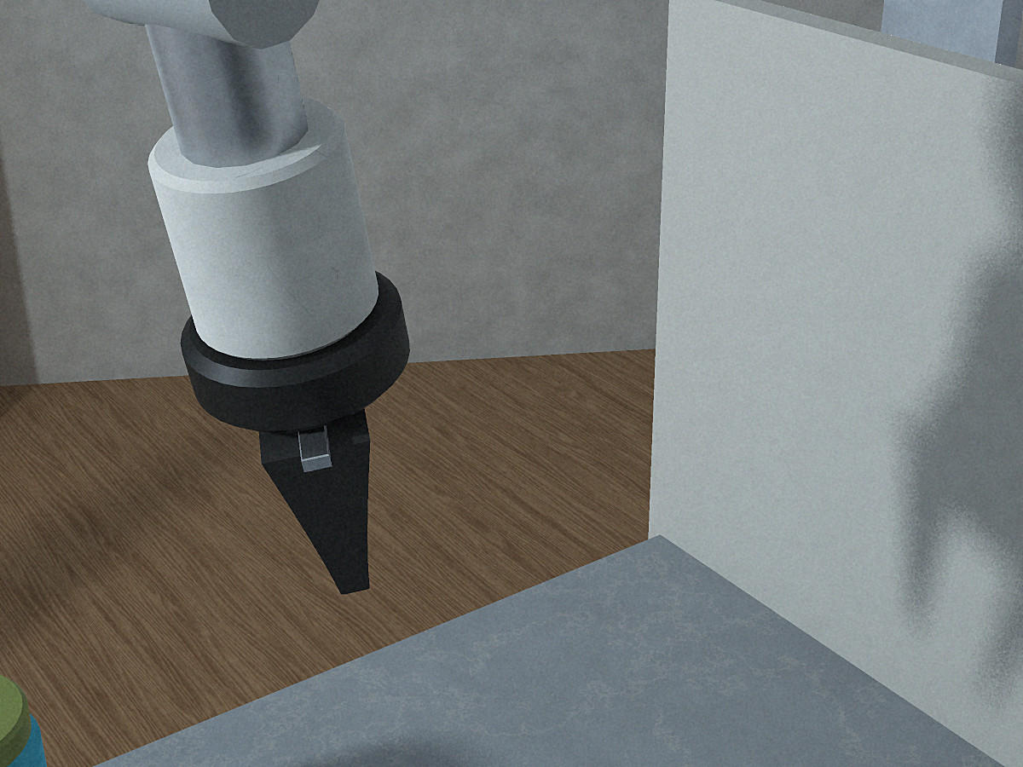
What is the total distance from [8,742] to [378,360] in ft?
0.836

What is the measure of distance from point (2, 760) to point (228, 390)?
22.5 centimetres

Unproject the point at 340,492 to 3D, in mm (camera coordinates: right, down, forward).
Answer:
(-65, 41, 590)

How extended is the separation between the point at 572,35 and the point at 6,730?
221.3cm

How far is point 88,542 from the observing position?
2413mm

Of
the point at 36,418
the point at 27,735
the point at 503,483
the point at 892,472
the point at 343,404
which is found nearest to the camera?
the point at 343,404

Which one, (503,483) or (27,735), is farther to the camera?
(503,483)

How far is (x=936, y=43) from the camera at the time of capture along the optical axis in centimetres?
170.0

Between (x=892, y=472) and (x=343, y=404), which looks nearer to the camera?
(x=343, y=404)

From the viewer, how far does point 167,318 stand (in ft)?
9.435

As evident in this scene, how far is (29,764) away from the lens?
2.241 ft

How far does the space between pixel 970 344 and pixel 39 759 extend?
486 millimetres

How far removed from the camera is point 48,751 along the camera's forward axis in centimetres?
197.5

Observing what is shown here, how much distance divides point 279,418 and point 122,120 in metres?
2.267

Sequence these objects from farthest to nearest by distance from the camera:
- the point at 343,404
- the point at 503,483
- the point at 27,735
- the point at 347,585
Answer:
the point at 503,483, the point at 27,735, the point at 347,585, the point at 343,404

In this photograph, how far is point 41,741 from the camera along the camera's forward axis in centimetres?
69.9

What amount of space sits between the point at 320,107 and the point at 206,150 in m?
0.050

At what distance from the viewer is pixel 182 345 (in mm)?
583

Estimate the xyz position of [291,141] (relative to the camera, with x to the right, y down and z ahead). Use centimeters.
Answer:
(-7.5, -8.3, 53.0)

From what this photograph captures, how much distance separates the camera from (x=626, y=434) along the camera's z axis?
271.4cm

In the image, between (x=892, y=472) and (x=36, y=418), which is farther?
(x=36, y=418)

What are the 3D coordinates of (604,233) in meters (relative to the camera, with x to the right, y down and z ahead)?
(0.174, -0.281, 2.901)

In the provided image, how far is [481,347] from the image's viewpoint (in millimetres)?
2977
